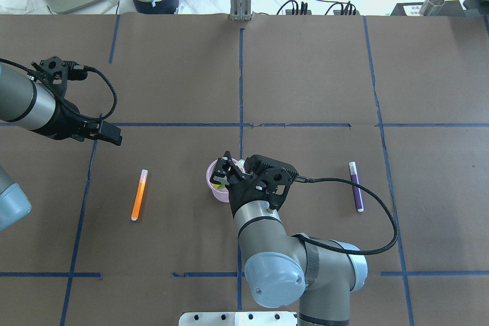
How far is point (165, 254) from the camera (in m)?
0.770
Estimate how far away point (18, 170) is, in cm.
84.4
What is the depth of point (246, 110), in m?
0.912
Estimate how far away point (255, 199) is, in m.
0.524
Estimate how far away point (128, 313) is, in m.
0.723
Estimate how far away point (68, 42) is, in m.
0.992
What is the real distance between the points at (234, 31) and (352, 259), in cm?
80.8
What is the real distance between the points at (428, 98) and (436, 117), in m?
0.061
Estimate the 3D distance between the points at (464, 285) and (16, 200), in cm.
93.5
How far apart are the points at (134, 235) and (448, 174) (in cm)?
83.7
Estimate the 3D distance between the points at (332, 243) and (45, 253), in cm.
68.6
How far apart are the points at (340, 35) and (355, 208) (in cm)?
56.6
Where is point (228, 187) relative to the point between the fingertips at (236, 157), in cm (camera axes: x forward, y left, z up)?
-10.9, 1.0, -5.7
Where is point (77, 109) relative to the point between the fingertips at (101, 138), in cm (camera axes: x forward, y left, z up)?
-12.6, -1.4, 4.2
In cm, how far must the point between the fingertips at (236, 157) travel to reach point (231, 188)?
13.3
